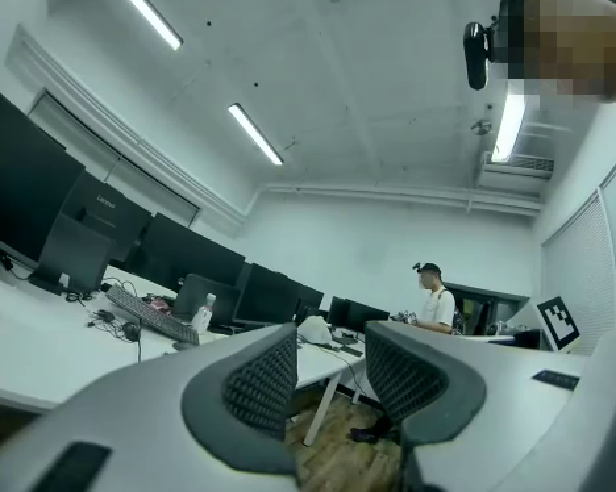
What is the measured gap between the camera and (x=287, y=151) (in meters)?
3.58

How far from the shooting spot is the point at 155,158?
99.03 inches

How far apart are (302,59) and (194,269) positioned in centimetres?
254.7

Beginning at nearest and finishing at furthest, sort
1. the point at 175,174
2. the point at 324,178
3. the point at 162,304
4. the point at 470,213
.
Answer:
the point at 162,304, the point at 470,213, the point at 175,174, the point at 324,178

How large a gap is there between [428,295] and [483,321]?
33.87 inches

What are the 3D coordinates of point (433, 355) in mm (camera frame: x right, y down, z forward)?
(48, 45, 66)

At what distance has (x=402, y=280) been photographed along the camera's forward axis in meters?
2.47

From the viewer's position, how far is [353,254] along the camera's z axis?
294.3 centimetres

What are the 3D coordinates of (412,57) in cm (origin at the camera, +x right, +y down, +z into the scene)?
(104.4, -194.4, 134.8)

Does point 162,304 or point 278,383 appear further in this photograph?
point 162,304

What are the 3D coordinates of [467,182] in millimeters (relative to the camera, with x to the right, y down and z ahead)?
(2456, -950, 2398)

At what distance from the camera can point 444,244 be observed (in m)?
2.34

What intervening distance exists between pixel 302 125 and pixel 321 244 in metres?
1.97

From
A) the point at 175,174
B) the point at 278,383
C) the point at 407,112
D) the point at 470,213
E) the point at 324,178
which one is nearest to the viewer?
the point at 278,383

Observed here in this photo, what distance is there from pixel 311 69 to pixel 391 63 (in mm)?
983

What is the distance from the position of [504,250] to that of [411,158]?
1.90m

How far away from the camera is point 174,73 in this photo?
7.185 ft

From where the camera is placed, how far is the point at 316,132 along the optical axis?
2.88 metres

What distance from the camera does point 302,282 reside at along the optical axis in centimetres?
318.6

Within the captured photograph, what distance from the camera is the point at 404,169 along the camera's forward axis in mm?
2877

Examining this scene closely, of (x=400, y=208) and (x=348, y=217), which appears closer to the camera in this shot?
(x=400, y=208)

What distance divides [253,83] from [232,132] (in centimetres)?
122.5

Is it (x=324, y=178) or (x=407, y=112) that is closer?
(x=407, y=112)
